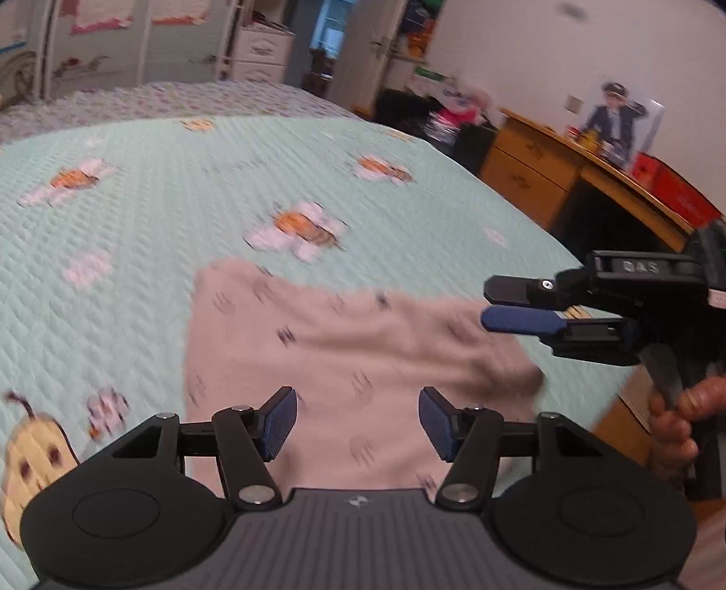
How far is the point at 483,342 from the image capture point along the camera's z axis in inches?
9.92

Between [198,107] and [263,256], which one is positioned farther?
[198,107]

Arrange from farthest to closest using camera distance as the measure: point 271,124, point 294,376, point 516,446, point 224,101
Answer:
point 224,101
point 271,124
point 294,376
point 516,446

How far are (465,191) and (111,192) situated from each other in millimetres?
624

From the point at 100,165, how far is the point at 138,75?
1919mm

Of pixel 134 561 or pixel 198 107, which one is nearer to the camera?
pixel 134 561

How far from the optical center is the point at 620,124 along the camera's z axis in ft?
3.761

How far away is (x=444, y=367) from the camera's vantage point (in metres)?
0.234

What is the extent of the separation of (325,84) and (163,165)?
10.488ft

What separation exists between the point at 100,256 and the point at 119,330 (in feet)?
0.353

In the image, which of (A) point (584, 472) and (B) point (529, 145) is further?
(B) point (529, 145)

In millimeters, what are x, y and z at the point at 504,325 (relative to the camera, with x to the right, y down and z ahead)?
(86, 18, 200)

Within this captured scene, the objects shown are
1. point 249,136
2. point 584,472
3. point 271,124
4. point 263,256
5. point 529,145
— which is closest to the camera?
point 584,472

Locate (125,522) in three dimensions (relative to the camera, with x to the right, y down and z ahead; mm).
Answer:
(-43, 41, 41)

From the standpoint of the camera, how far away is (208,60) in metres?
1.736

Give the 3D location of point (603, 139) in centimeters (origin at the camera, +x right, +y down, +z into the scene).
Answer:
(113.8, -75.1, 122.9)

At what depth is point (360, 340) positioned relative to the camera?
0.760ft

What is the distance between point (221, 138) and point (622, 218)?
133.9 centimetres

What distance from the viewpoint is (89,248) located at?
0.264 metres

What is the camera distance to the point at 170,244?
0.303 metres

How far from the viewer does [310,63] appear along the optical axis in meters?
2.864

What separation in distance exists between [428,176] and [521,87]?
4.881ft

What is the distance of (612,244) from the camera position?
110.3 centimetres
